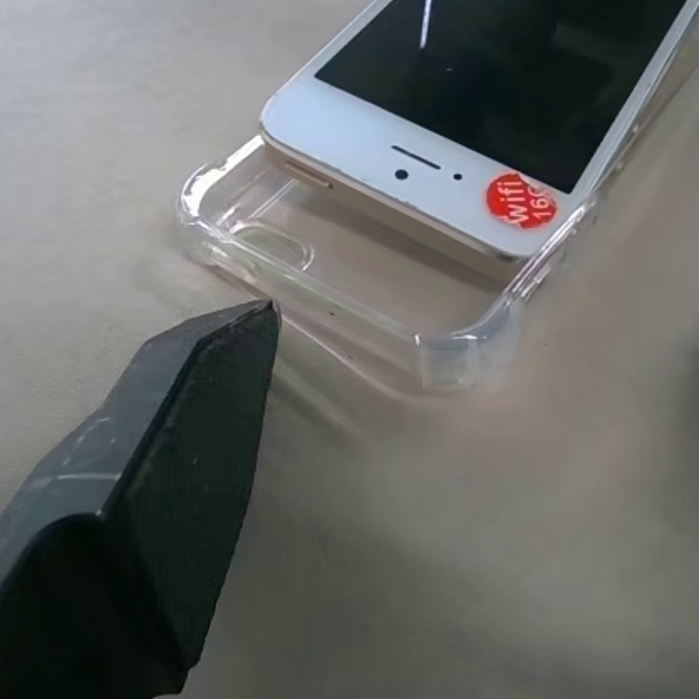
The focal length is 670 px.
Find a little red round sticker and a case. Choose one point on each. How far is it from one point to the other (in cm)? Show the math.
Little red round sticker: pixel (518, 203), depth ≈ 10.8 cm
Case: pixel (418, 321), depth ≈ 10.8 cm
Offset across the image ≈ 2.5 cm
Depth offset = 10.8 - 10.8 = 0.0 cm
Distance = √(offset across the image² + depth offset²) = √(2.5² + 0.0²) = 2.5 cm
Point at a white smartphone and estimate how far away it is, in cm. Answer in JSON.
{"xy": [473, 116], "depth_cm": 11.8}
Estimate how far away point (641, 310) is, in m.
0.112
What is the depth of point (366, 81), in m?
0.121
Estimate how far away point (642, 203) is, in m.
0.126
